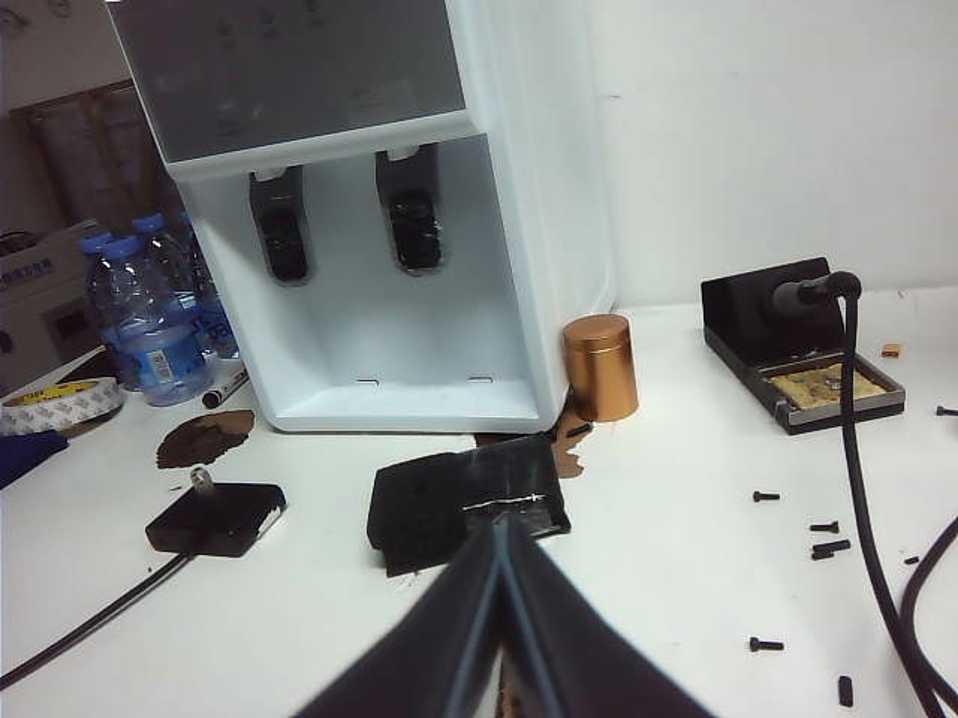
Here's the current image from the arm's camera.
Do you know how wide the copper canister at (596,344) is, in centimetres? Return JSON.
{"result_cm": 4.3}
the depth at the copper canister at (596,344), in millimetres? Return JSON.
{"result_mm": 449}
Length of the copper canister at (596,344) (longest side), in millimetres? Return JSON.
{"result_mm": 72}
